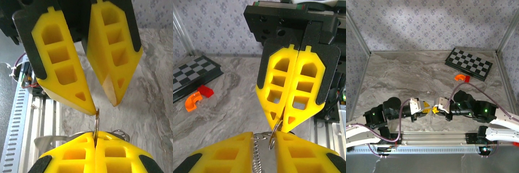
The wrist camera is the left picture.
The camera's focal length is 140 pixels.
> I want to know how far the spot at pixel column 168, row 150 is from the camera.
About 34.5 cm.
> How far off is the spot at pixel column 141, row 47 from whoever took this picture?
About 8.9 cm.
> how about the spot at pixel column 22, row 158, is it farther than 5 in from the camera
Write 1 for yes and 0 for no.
1
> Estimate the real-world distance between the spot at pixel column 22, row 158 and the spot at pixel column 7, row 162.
About 3.1 cm.
